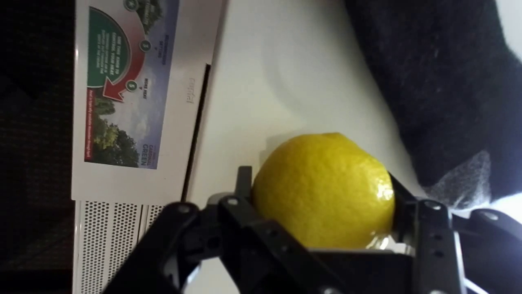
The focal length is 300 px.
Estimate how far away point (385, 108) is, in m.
0.183
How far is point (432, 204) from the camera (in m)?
0.124
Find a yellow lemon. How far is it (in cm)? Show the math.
Location: (326, 195)
Edge pixels: (271, 152), (384, 234)
Apparent size = sqrt((384 - 271)^2 + (234 - 152)^2) = 140 px
Actual size ≈ 6.2 cm
Distance from the camera = focal length * actual size / apparent size = 300 * 6.2 / 140 = 13.3 cm
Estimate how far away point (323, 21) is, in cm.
15.2
